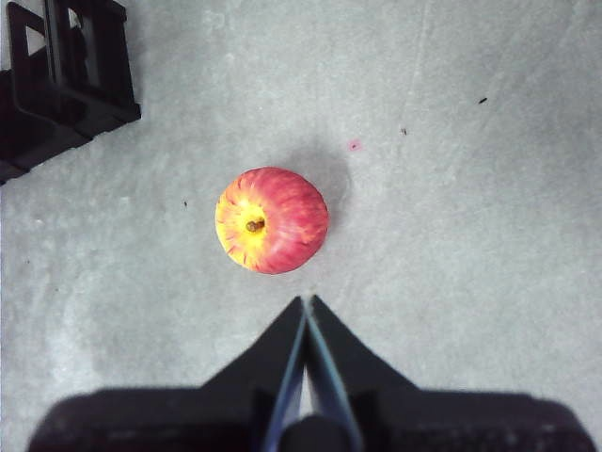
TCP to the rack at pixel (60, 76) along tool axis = 25 centimetres
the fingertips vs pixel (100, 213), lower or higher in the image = lower
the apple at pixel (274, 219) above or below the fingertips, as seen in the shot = above
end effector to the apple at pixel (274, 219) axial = 13 centimetres
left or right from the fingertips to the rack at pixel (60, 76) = left
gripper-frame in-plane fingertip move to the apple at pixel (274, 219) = left 2 centimetres and down 2 centimetres
